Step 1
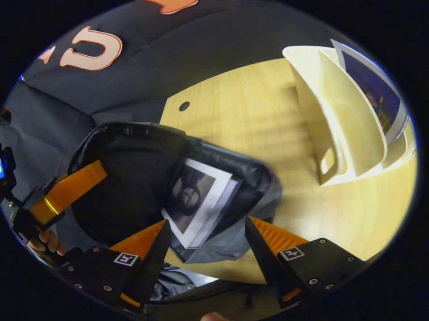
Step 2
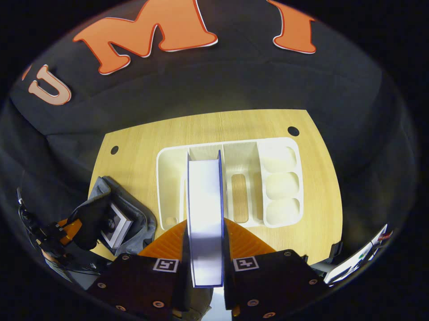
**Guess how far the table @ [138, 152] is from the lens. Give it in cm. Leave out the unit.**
59.2

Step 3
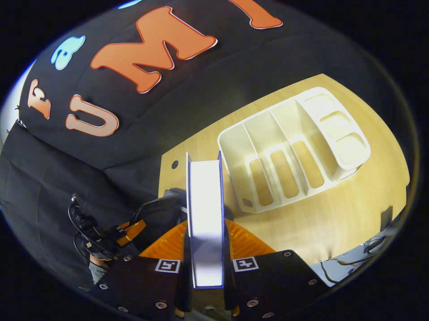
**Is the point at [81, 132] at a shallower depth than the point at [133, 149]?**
Yes.

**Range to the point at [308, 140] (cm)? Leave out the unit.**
40.0

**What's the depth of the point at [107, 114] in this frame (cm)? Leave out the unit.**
48.0

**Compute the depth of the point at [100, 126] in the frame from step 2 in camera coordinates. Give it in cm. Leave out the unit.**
56.9

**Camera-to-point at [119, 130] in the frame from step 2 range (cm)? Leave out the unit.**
66.8

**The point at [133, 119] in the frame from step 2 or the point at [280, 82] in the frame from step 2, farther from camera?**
point at [133, 119] in the frame from step 2

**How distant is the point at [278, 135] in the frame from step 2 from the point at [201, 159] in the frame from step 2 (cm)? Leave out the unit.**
35.3

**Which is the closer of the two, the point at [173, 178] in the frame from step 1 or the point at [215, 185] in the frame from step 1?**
point at [215, 185] in the frame from step 1

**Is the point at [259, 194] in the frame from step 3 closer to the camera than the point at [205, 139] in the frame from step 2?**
Yes.

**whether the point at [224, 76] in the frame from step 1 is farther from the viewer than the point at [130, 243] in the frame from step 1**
Yes.

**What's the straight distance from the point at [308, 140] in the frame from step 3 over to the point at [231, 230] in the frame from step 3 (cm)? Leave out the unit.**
43.4

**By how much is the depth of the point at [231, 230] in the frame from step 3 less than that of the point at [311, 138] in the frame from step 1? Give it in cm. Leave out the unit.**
13.1

